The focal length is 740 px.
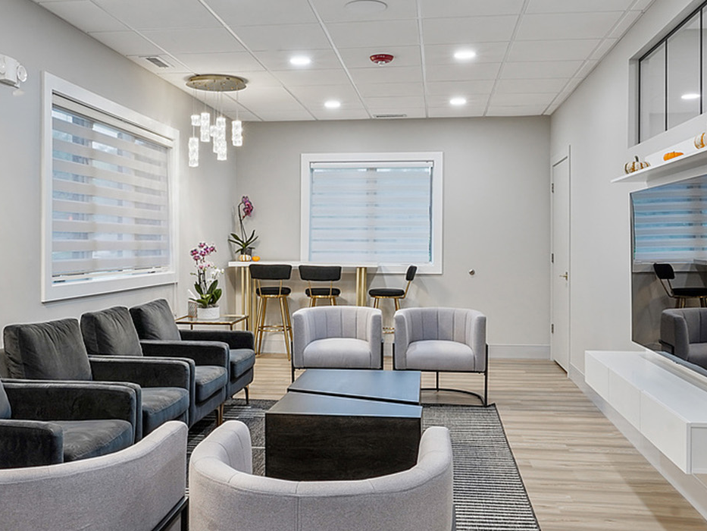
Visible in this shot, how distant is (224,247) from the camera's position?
25.1ft

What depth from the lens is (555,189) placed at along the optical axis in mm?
7340

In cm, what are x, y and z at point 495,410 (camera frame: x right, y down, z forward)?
(100, 102, 524)

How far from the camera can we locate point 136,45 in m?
4.86

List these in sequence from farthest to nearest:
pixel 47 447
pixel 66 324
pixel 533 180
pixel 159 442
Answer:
pixel 533 180, pixel 66 324, pixel 47 447, pixel 159 442

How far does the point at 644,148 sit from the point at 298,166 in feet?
14.2

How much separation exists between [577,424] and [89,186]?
11.7 feet

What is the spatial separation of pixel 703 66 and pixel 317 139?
4870 millimetres

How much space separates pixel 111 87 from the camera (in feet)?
16.3

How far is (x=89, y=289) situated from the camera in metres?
4.65

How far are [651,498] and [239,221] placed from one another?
543 centimetres

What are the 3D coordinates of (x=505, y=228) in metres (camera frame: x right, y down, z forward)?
(1.57, -0.38, 7.72)

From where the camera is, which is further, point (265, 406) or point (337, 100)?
point (337, 100)

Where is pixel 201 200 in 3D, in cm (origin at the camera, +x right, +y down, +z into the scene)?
(-143, -61, 688)

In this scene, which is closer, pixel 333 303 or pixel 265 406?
pixel 265 406

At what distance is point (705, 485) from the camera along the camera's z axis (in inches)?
130

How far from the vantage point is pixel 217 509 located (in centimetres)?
155

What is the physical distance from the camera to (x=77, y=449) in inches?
111

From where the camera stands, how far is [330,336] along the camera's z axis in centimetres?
581

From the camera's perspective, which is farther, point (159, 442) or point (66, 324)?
point (66, 324)

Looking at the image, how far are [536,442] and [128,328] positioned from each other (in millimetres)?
2570

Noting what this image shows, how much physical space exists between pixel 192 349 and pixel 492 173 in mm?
4170

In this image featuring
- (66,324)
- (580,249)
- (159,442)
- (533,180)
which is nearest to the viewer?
(159,442)
